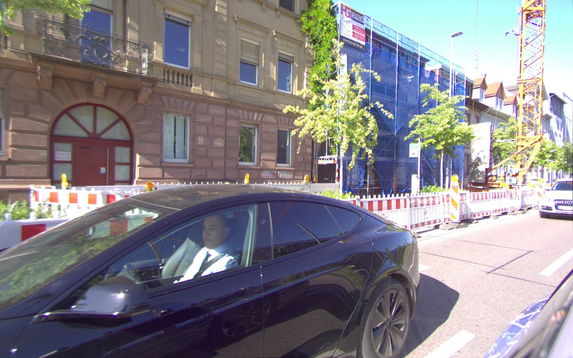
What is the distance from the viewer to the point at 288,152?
51.1ft

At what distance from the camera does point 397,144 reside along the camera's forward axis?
1795cm

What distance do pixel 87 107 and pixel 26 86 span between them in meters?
1.76

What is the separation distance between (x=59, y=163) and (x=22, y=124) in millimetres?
1618

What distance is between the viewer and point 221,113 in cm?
1255

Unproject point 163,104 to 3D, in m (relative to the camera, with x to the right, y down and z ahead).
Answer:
(-4.48, -2.58, 11.10)

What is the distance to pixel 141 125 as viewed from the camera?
34.9ft

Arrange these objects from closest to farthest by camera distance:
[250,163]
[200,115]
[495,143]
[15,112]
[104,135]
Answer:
1. [15,112]
2. [104,135]
3. [200,115]
4. [250,163]
5. [495,143]

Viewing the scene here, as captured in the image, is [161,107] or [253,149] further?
[253,149]

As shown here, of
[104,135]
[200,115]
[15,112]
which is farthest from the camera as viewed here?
[200,115]

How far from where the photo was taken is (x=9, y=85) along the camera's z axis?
8.54 metres

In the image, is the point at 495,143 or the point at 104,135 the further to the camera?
the point at 495,143

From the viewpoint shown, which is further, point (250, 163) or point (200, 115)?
point (250, 163)

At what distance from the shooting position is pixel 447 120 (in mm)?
15416

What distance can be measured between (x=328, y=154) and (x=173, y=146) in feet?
25.0

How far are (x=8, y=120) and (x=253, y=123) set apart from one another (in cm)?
843

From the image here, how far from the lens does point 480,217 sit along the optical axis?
1179 cm

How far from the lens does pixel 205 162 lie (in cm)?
1212

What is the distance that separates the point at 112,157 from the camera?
10.8 meters

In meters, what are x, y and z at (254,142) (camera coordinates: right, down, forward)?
(-1.34, -1.51, 14.02)

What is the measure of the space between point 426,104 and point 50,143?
1850 centimetres

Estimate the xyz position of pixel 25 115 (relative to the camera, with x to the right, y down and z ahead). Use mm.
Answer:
(-7594, -1710, 8748)

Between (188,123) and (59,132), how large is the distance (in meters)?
4.23
